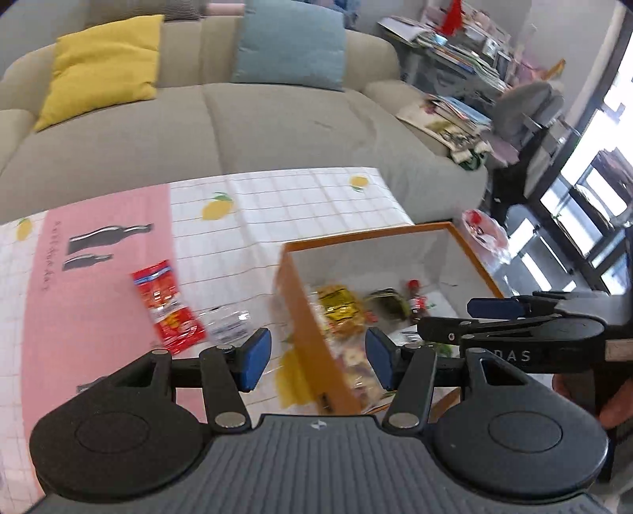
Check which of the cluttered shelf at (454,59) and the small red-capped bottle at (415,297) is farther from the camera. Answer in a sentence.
Between the small red-capped bottle at (415,297) and the cluttered shelf at (454,59), the one that lies farther from the camera is the cluttered shelf.

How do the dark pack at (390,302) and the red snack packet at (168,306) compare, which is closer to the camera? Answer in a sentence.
Of the two, the dark pack at (390,302) and the red snack packet at (168,306), the one nearest the camera is the red snack packet.

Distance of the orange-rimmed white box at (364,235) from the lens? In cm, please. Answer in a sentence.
From where the picture was taken, the orange-rimmed white box at (364,235) is about 40.0 cm away.

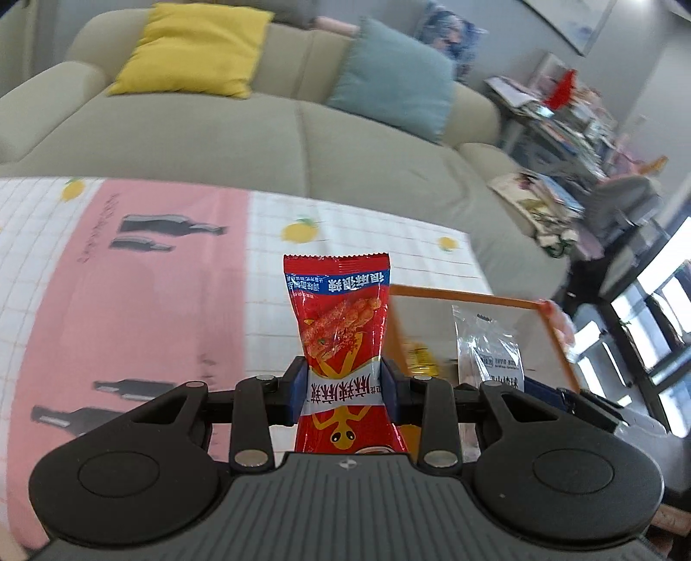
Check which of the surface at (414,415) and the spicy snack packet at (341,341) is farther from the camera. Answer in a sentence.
Between the spicy snack packet at (341,341) and the surface at (414,415), the one that lies farther from the camera is the spicy snack packet at (341,341).

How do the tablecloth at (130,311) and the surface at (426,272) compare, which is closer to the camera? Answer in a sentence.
Of the two, the tablecloth at (130,311) and the surface at (426,272), the one nearest the camera is the tablecloth at (130,311).

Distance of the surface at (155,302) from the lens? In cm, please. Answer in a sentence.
From where the picture was taken, the surface at (155,302) is about 35.5 cm away.

